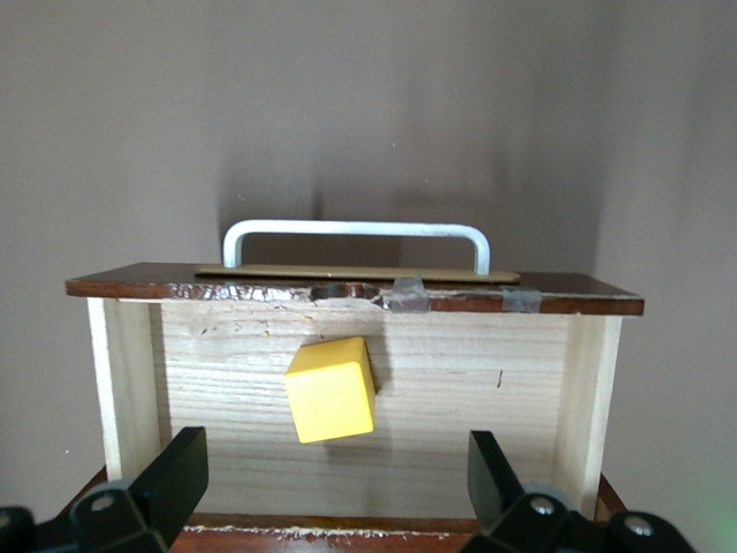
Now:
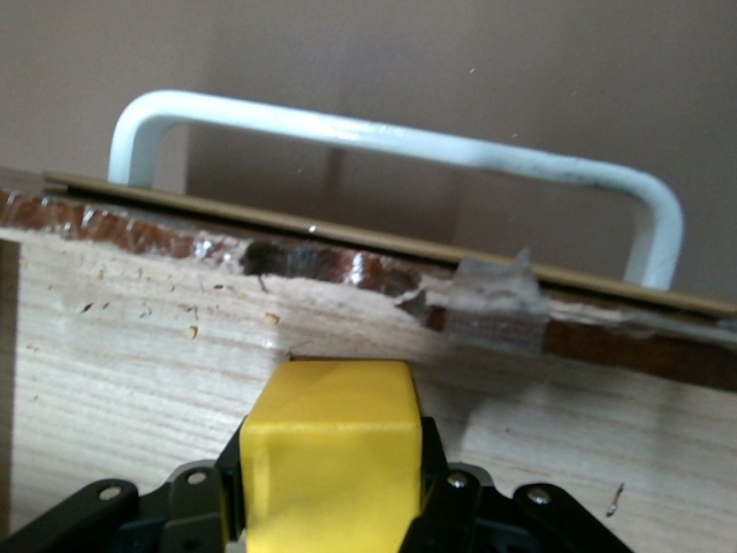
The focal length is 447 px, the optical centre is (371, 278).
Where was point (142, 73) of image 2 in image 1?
[179, 175]
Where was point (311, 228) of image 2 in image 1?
[329, 274]
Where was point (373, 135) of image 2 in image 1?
[349, 228]
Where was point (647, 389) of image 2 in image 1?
[503, 319]
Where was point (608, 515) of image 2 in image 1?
[498, 386]
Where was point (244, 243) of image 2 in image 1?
[309, 290]
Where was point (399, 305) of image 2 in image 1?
[373, 302]
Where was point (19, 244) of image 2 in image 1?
[160, 304]
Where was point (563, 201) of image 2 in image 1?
[464, 215]
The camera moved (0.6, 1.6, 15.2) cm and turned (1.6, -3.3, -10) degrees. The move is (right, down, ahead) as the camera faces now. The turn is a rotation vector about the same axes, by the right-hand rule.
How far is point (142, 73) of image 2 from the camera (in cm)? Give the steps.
Match in image 1: (179, 175)
Lens distortion: small
Corrected for the turn = (179, 175) rotated by (-1.6, 3.3, 10) degrees = (229, 161)
Disparity in y = 161 - 73 = 88 px
Pixels from centre = 161 - 278 = -117 px
Depth = (focal length · move down - pixels from centre · move ahead) / disparity = (447 · 1.6 - (-117) · 15.2) / 88 = (715.2 - (-1778.4)) / 88 = 2493.6 / 88 = 28.3 cm
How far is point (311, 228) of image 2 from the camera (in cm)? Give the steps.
Match in image 1: (329, 274)
Lens distortion: small
Corrected for the turn = (329, 274) rotated by (-1.6, 3.3, 10) degrees = (355, 281)
Disparity in y = 281 - 228 = 53 px
Pixels from centre = 281 - 278 = 3 px
Depth = (focal length · move down - pixels from centre · move ahead) / disparity = (447 · 1.6 - 3 · 15.2) / 53 = (715.2 - 45.6) / 53 = 669.6 / 53 = 12.6 cm
